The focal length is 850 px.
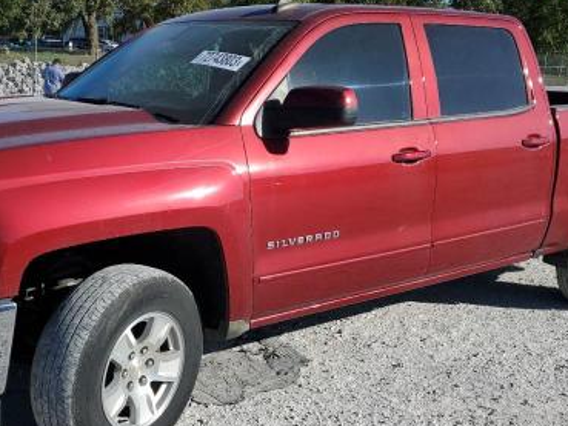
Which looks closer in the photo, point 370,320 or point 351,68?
point 351,68

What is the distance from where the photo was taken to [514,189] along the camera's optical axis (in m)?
5.02

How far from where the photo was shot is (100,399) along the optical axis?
3.23m

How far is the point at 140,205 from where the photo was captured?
329 centimetres

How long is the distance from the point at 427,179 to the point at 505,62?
1.22 metres

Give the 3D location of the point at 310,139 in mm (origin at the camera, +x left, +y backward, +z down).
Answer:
(-119, -3966, -340)

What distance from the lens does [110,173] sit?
325 centimetres

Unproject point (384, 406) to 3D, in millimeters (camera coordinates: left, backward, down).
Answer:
(-488, -4161, 948)

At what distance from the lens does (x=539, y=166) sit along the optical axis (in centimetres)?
516

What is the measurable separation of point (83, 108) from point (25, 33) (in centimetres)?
5735

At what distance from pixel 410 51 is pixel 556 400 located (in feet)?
6.41

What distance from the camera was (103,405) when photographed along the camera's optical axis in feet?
10.7

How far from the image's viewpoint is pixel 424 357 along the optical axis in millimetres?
4851

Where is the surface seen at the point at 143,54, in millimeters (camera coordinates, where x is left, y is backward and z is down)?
(763, -4653, -862)

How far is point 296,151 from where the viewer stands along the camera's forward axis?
389 cm

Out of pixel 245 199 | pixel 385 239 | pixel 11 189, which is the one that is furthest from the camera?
pixel 385 239

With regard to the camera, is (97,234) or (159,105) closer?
(97,234)

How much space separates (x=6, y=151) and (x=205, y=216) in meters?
0.84

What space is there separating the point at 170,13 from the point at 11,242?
6193 centimetres

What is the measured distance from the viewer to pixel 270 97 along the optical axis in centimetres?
389

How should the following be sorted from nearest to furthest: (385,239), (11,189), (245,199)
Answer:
(11,189), (245,199), (385,239)

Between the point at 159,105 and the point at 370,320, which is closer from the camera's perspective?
the point at 159,105

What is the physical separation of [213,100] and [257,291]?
35.1 inches
